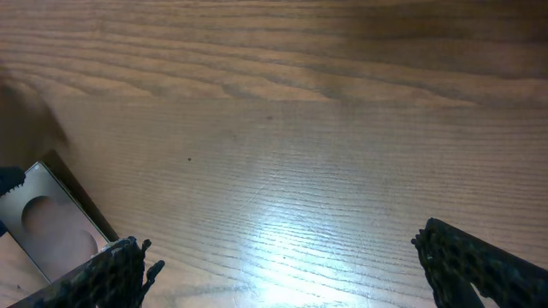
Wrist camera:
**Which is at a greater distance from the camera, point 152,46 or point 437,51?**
Point 152,46 sits farther back.

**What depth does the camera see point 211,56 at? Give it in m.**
Maybe 0.263 meters.

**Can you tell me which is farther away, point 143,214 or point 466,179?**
Point 143,214 lies farther out.

